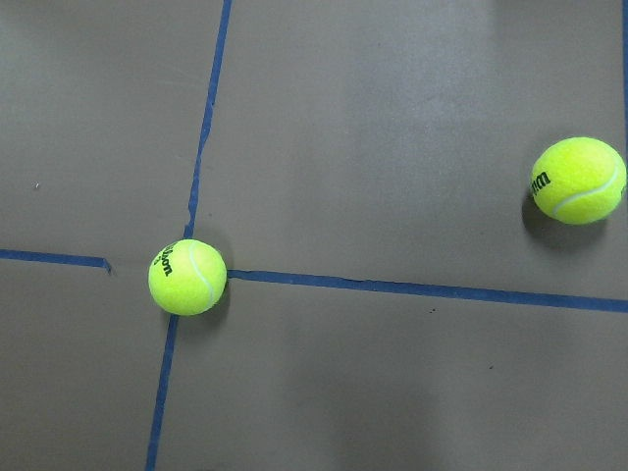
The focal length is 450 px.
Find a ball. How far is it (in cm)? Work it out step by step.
Pixel: (188, 270)
Opposite edges: (148, 277), (226, 277)
Apparent size = 226 − 148 = 78 px
Actual size ≈ 6.6 cm
Depth = focal length × actual size ÷ apparent size = 450 × 6.6 ÷ 78 = 38.1 cm
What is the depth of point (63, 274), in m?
0.482
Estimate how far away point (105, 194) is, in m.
0.491
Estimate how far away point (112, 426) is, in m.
0.437
